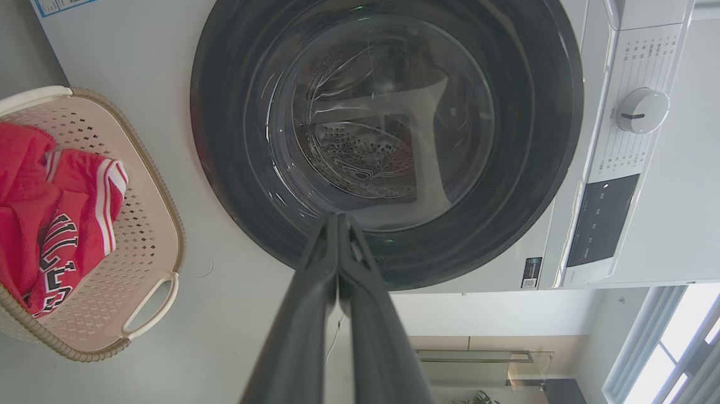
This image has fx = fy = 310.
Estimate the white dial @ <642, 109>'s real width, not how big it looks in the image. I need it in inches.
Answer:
2.2in
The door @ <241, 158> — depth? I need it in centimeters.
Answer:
40.2cm
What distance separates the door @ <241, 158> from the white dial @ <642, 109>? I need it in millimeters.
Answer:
490mm
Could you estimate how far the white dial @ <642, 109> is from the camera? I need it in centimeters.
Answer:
34.7cm
